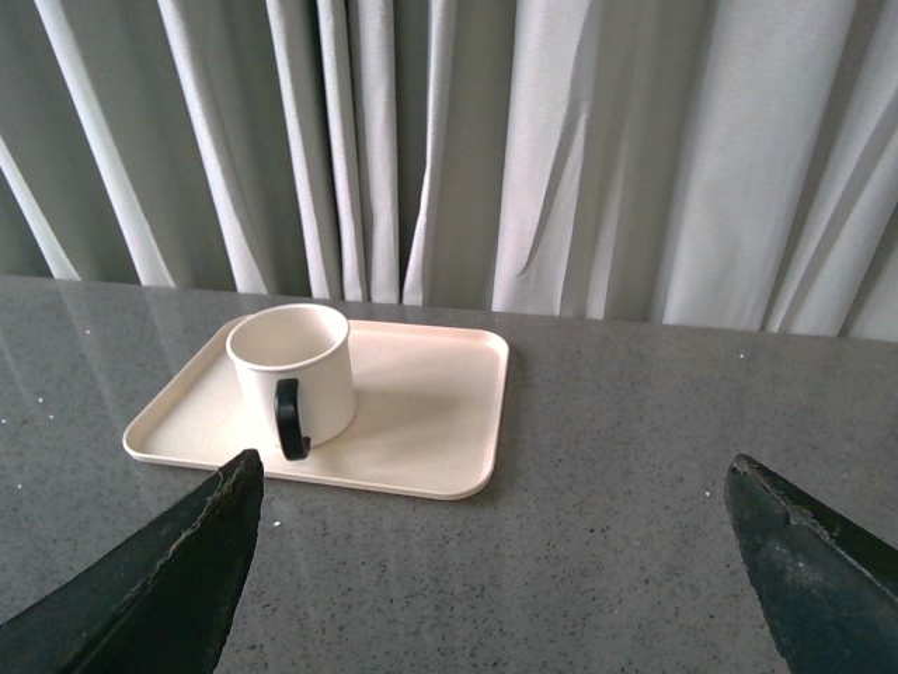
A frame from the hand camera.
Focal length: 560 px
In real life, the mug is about 12.3 centimetres long.
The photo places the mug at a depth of 49.1 centimetres.
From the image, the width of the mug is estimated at 8.6 centimetres.
